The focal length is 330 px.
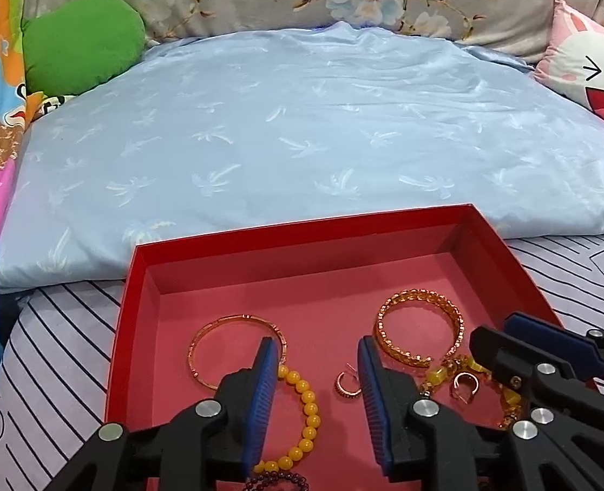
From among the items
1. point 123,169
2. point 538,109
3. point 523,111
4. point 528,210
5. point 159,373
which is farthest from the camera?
point 538,109

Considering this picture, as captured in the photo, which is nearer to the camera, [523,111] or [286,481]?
[286,481]

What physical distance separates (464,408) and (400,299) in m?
0.09

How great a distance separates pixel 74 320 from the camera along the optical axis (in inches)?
8.28

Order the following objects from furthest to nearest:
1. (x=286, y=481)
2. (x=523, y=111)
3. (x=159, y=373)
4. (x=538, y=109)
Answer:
(x=538, y=109)
(x=523, y=111)
(x=159, y=373)
(x=286, y=481)

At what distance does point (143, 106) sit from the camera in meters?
0.43

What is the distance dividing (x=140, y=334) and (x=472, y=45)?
3.656 ft

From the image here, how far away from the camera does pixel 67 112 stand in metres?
0.47

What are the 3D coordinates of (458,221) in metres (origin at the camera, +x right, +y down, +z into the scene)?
(0.118, -0.019, 0.232)

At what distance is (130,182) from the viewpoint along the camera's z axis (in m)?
0.27

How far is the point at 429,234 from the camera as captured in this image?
0.24 metres

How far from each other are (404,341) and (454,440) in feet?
0.47

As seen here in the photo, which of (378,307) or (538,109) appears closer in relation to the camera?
(378,307)

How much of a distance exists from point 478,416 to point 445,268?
0.388ft

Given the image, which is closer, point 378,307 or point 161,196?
point 378,307

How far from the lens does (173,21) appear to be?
2.333ft

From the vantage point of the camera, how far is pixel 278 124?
35.0 centimetres

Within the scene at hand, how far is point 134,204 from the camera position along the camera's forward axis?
24.7 centimetres

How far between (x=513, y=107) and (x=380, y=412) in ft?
1.98

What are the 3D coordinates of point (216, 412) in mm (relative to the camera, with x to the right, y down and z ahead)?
(-22, 41, 73)

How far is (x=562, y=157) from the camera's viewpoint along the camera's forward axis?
13.29 inches

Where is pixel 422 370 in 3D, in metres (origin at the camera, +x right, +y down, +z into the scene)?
(0.073, 0.075, 0.182)

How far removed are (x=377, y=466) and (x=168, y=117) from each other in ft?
1.40
